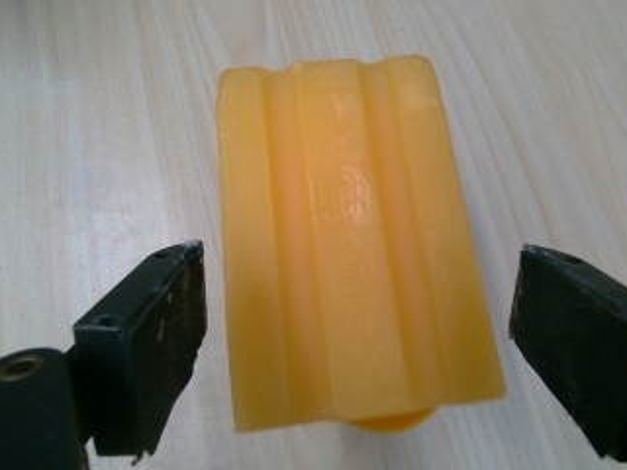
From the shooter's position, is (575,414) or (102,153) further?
(102,153)

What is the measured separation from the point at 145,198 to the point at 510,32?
8.96 inches

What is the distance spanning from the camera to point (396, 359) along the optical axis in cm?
11.4

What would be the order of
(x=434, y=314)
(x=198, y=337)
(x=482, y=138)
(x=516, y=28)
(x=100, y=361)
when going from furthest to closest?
(x=516, y=28), (x=482, y=138), (x=434, y=314), (x=198, y=337), (x=100, y=361)

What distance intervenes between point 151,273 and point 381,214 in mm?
69

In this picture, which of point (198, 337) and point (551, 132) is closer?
point (198, 337)

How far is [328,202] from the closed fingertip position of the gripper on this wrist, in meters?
0.022

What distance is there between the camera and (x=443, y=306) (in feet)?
0.386

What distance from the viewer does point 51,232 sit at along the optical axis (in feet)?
0.696

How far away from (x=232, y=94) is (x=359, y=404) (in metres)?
0.100

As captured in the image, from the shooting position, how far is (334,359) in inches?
4.48

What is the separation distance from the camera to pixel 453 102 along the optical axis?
0.234 metres

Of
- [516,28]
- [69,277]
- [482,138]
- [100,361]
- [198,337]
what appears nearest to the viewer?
[100,361]

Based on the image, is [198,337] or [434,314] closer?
[198,337]

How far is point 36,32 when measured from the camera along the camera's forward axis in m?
0.247

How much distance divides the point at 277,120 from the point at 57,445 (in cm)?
10.6

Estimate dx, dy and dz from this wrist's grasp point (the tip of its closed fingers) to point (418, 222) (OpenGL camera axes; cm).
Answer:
(2.1, 1.0, -1.2)

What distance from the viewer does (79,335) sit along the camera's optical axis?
6.4 centimetres

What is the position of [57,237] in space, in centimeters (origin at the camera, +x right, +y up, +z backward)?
(-12.7, -0.1, -21.1)

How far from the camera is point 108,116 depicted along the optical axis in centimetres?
23.1

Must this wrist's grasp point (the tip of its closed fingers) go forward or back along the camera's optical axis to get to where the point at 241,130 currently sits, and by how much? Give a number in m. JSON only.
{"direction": "forward", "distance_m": 0.021}

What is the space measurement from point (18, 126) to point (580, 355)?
0.886 ft

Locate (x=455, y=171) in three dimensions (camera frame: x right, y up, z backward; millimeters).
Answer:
(43, 19, -129)

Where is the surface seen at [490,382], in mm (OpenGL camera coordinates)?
(47, -39, -113)

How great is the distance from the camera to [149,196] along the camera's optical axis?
0.218 m

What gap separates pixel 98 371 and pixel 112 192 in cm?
17.4

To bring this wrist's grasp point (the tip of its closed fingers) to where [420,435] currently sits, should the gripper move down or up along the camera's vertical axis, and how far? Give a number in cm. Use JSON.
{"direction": "down", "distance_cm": 8.2}
